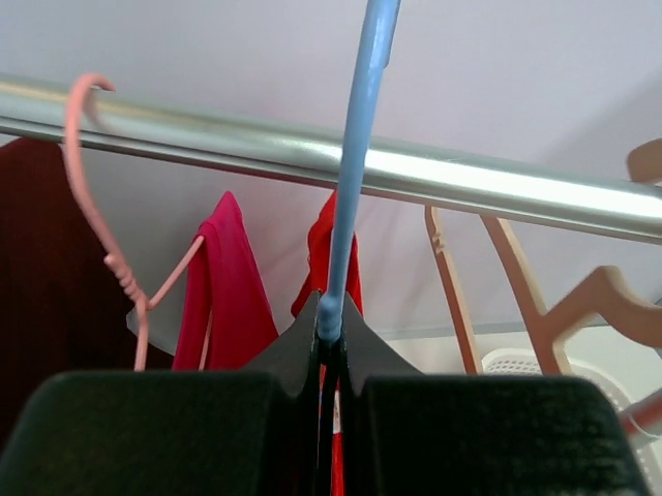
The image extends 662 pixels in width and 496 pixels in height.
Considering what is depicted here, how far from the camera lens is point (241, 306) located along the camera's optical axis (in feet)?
1.033

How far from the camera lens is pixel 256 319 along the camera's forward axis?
0.332 metres

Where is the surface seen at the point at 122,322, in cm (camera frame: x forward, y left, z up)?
(52.0, 27.5, -9.3)

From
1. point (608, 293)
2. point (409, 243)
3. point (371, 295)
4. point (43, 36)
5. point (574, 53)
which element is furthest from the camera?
point (371, 295)

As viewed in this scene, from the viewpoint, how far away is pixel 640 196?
13.4 centimetres

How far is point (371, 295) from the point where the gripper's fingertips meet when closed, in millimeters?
506

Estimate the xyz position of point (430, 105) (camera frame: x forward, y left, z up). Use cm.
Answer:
(42.3, -10.1, 15.3)

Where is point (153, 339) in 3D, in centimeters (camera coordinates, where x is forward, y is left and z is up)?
(63.8, 28.7, -14.0)

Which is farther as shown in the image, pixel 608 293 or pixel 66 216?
pixel 66 216

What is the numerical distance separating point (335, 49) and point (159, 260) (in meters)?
0.341

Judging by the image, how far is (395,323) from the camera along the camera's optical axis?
0.720m

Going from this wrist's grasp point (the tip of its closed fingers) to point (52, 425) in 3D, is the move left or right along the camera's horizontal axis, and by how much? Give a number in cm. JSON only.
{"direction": "left", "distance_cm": 2.1}

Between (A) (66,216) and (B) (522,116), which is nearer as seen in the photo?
(A) (66,216)

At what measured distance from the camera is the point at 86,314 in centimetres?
40.9

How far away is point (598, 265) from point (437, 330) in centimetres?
29.7

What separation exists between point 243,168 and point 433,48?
325mm

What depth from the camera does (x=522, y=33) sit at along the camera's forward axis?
38.4cm

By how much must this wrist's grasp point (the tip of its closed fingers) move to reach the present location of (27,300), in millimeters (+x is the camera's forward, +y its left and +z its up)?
(142, 222, -18)

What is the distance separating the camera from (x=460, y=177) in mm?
131

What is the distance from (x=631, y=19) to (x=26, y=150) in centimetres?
55.4

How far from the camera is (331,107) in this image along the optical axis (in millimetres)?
409

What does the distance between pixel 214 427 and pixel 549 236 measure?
669 mm

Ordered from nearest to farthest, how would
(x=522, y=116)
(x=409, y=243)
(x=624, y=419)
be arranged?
(x=624, y=419) < (x=522, y=116) < (x=409, y=243)

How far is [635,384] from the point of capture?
71.6 cm

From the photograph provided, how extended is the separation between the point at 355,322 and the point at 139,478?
84mm

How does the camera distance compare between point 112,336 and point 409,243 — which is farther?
point 409,243

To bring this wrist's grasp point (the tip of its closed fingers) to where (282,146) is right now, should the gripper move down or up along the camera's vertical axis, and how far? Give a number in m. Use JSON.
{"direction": "up", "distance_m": 0.051}
